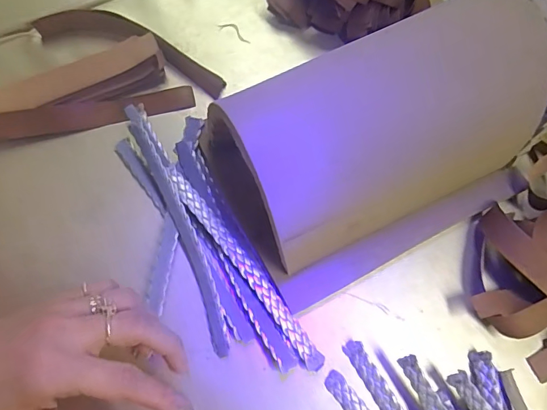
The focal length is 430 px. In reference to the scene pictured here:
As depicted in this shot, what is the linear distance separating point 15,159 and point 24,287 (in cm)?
10.0

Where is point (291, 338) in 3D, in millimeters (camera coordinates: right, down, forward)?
(12, 91, 289)

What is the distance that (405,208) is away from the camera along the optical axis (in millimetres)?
302

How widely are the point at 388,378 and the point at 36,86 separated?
331 millimetres

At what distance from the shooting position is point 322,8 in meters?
0.34

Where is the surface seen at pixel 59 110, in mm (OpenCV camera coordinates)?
(-161, -71, 323)

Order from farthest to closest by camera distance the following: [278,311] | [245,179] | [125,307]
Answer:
[245,179] > [278,311] > [125,307]

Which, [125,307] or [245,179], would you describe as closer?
[125,307]

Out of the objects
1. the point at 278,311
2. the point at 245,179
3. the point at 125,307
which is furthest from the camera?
the point at 245,179

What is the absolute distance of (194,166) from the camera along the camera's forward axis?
1.034 feet

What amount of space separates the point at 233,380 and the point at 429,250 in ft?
0.55

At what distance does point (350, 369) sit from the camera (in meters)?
0.29

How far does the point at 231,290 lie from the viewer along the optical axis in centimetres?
29.9

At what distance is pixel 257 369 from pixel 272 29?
0.27 meters

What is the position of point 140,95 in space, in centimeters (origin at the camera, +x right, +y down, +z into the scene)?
(-10.6, -8.7, 33.9)

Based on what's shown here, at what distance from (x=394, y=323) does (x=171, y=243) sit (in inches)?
6.60

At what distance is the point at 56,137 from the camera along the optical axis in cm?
32.9

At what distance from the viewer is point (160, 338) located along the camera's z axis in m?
0.23

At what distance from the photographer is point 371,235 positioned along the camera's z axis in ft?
1.00

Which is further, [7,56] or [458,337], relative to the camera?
[7,56]

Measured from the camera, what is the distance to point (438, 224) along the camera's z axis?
310 millimetres

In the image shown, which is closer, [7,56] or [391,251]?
[391,251]

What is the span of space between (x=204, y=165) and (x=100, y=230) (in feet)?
0.30
